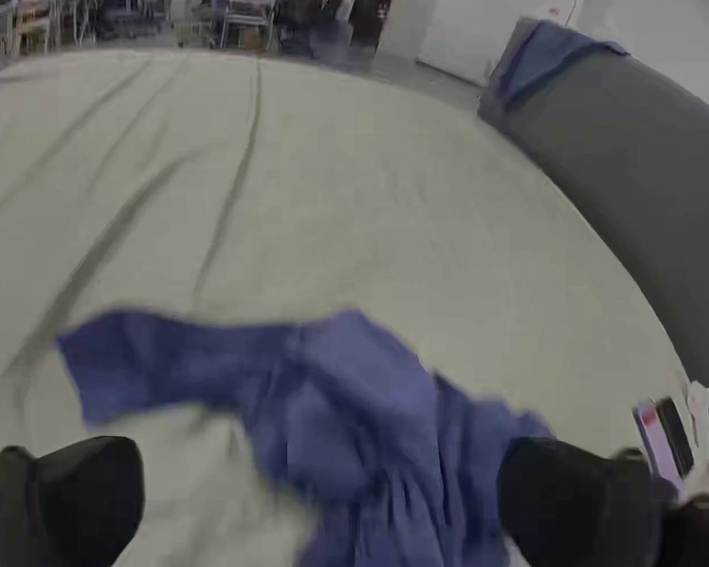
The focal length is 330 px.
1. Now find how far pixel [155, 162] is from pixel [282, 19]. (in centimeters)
Somewhere around 392.2 centimeters.
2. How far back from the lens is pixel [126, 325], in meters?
It's 0.218 meters away.
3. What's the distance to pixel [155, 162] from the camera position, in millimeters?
About 372 millimeters.
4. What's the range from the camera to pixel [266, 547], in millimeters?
Approximately 160 millimeters.
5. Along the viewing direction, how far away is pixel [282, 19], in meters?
Around 2.937 meters.
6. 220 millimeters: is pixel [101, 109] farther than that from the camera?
Yes
